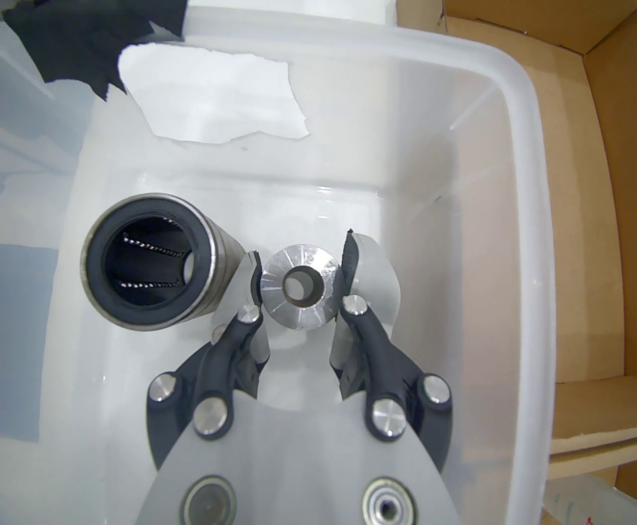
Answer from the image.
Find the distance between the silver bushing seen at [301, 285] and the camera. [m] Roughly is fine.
0.11 meters

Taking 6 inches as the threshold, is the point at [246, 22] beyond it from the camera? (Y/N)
N

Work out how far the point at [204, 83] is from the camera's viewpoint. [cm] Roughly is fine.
9 centimeters

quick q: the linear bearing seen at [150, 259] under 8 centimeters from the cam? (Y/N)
N

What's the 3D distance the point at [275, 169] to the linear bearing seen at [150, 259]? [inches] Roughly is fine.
4 inches

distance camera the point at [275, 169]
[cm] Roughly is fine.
15 centimeters

